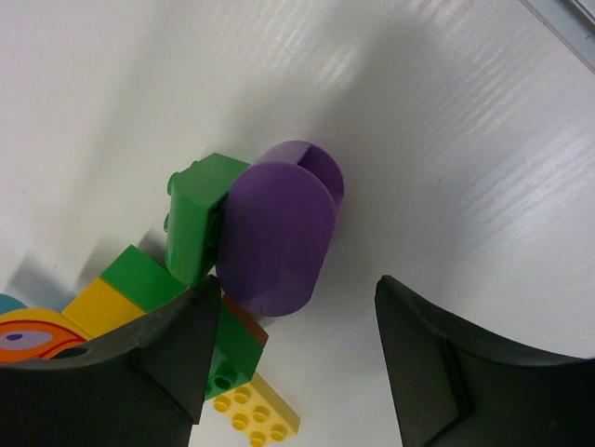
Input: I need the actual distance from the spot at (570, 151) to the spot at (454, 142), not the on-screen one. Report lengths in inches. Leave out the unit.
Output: 1.5
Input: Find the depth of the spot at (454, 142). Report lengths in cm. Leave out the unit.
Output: 13.2
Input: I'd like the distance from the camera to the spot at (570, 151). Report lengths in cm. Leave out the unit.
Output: 12.5
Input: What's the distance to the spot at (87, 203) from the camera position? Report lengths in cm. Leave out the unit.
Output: 17.5
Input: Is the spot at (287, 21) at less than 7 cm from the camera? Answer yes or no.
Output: no
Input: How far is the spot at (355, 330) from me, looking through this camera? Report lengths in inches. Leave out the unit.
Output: 6.9
